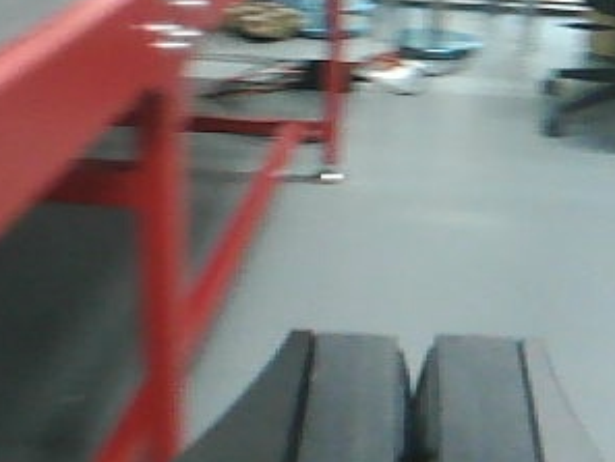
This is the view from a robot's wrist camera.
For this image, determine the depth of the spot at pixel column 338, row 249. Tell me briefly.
Looks like 2.20 m.
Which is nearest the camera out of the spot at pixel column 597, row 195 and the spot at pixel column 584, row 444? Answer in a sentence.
The spot at pixel column 584, row 444 is nearer.
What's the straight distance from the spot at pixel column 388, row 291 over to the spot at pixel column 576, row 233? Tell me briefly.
~0.51 m
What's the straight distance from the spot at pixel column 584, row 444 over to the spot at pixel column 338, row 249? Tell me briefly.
Close to 2.10 m.
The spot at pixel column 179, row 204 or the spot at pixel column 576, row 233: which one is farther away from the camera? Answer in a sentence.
My answer is the spot at pixel column 576, row 233.
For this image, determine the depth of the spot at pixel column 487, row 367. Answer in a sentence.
Its depth is about 0.11 m.
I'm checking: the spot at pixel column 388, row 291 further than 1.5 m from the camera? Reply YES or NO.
YES
